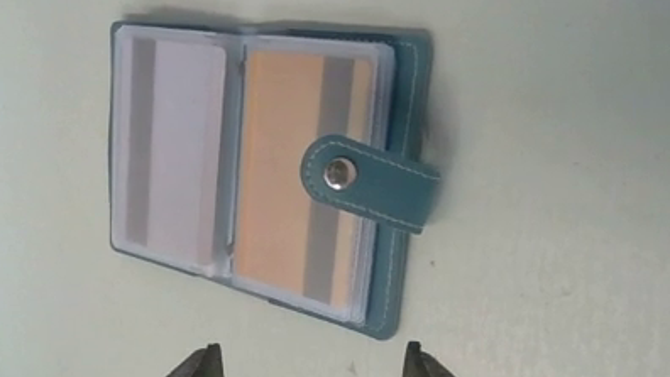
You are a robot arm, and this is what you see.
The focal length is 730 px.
Please work out how wide the card holder located at x=273, y=190 is.
Answer:
Around 9.8cm.
Work out how far the small shiny metal stud located at x=339, y=174 is from the card holder located at x=273, y=190.
Answer:
Around 5.0cm.
I'd like the distance from the camera to the small shiny metal stud located at x=339, y=174.
Answer:
Around 22.5cm.
What's the camera's distance to the card holder located at x=273, y=190?
Answer:
Around 27.0cm.
